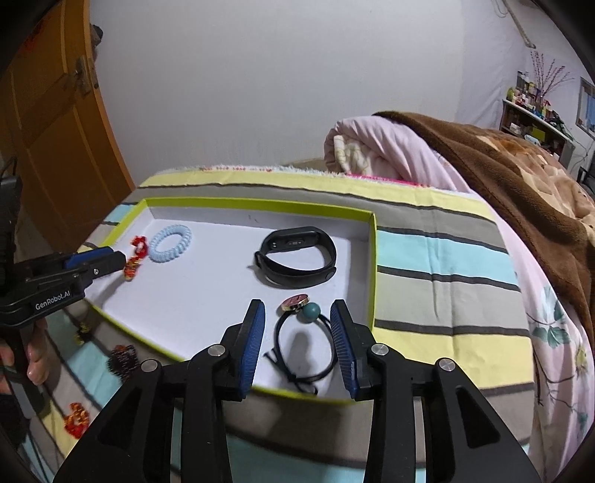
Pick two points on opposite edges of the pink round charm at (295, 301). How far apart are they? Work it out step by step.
Physical size ≈ 2.1 cm
Endpoints: (282, 308), (308, 296)
Apparent size = √((308 − 282)² + (308 − 296)²) = 29 px
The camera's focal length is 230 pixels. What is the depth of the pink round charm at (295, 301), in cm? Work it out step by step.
Depth = focal length × physical size ÷ apparent size = 230 × 2.1 ÷ 29 = 16.7 cm
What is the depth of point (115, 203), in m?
0.815
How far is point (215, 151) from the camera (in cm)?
109.9
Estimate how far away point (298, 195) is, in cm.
26.6
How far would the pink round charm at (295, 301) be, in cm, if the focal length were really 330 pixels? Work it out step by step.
Depth = focal length × physical size ÷ apparent size = 330 × 2.1 ÷ 29 = 23.9 cm
